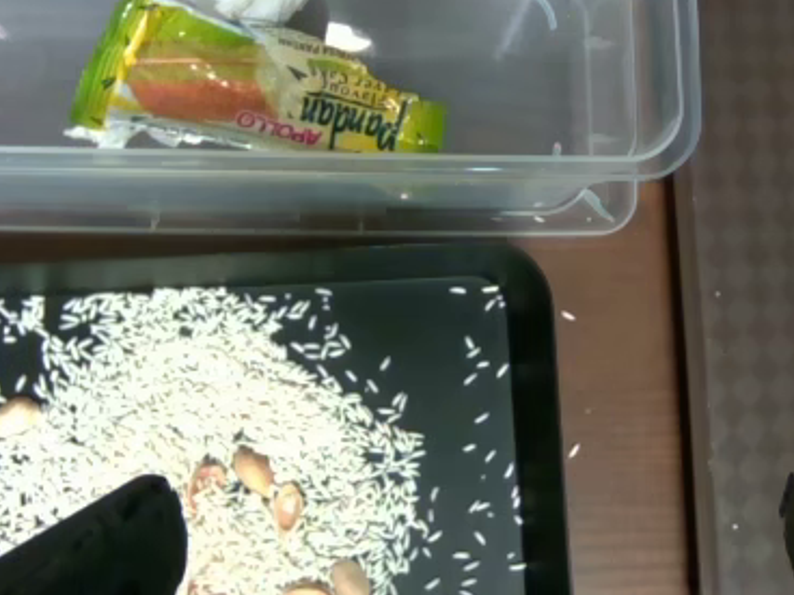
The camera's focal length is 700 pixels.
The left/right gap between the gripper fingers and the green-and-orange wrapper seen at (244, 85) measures 90 millimetres to the left.
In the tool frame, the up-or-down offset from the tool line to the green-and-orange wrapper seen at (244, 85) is 15 millimetres up.
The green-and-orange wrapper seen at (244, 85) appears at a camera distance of 270 millimetres.
